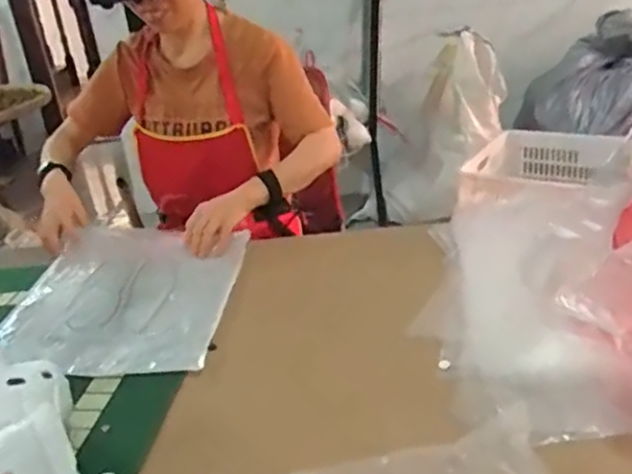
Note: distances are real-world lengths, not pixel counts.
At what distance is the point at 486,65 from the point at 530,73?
0.973ft

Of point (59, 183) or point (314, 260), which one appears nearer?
point (314, 260)

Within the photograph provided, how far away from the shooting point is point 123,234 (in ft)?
3.694

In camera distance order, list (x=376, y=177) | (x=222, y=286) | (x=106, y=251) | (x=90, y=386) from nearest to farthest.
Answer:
(x=90, y=386)
(x=222, y=286)
(x=106, y=251)
(x=376, y=177)

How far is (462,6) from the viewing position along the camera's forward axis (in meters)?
2.310

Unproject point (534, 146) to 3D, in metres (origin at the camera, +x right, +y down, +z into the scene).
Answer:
(0.700, -0.290, 2.099)

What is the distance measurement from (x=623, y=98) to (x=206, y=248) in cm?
155.9

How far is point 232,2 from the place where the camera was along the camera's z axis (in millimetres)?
2508

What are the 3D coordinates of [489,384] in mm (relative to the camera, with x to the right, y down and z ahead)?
(185, 157, 698)

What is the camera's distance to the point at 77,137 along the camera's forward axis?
122.7 cm

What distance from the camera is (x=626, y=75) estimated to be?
2051 mm

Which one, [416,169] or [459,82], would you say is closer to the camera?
[459,82]

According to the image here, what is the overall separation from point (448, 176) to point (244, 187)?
4.329ft

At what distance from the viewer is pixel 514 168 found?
2120mm

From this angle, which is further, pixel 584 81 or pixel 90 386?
pixel 584 81

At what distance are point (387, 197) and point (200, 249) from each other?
53.21 inches

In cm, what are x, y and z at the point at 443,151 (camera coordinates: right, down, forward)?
(45.9, -30.9, 235.6)

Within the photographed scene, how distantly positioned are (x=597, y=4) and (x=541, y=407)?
2081mm

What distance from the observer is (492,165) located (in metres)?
2.094

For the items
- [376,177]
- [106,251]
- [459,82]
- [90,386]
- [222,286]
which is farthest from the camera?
[376,177]

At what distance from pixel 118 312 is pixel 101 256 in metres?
0.158

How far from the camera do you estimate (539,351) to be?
723 mm

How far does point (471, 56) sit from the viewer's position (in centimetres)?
207.7
